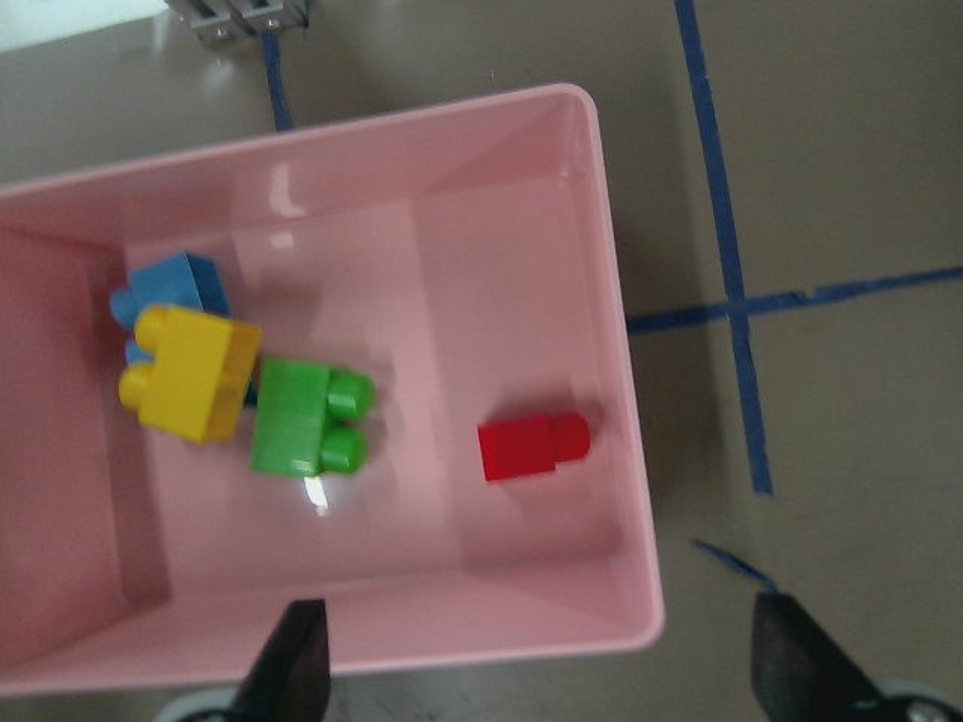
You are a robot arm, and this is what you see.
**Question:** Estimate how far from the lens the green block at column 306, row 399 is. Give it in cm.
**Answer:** 37.8cm or so.

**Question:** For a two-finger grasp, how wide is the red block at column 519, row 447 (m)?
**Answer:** Maybe 0.029m.

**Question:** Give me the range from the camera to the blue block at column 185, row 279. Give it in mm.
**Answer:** Estimated at 391mm.

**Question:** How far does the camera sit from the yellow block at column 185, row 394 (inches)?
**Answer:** About 14.0in.

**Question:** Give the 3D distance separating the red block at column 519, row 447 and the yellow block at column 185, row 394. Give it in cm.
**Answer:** About 17.3cm apart.

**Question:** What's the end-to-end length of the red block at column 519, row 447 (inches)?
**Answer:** About 2.3in.

